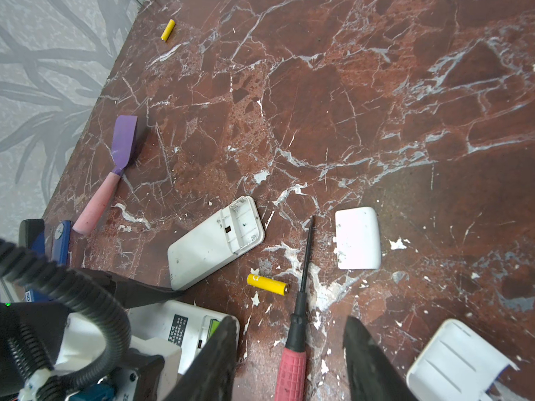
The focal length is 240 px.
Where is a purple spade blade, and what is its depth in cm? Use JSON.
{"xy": [125, 123], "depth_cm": 41.9}
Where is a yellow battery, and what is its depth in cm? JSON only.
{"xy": [264, 282], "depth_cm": 23.0}
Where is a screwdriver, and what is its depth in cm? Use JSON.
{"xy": [294, 356], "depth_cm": 19.2}
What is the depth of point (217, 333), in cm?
8.2
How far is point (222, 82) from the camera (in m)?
0.362
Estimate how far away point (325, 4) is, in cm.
30.7
